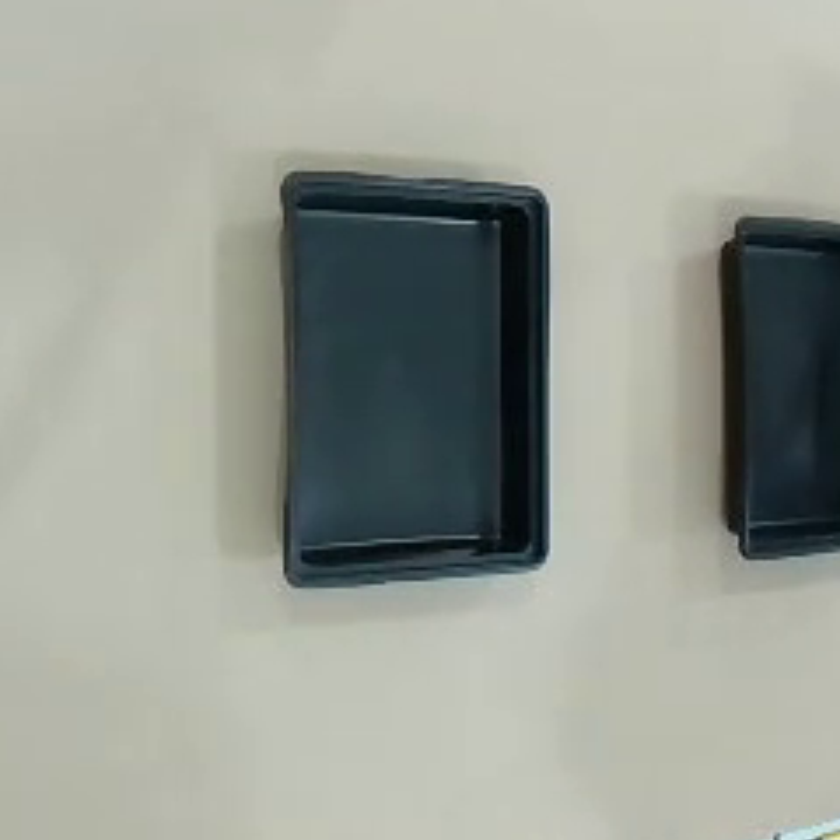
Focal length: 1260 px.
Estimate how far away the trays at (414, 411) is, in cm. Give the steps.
Physical span ≈ 19.0 cm
Edges: (414, 180), (414, 579)
Span in pixels = 579 - 180 = 399 px
Depth = focal length · physical span / span in pixels = 1260 · 19.0 / 399 = 60.0 cm
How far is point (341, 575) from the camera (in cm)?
58.5
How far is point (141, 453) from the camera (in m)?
0.57
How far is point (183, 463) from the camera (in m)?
0.58
